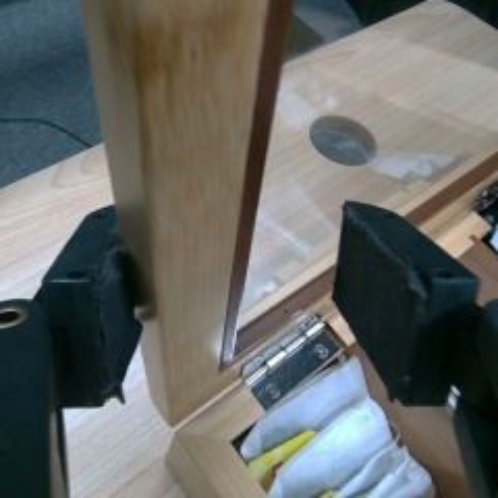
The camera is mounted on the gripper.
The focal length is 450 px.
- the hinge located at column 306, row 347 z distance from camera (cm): 16
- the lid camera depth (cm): 6
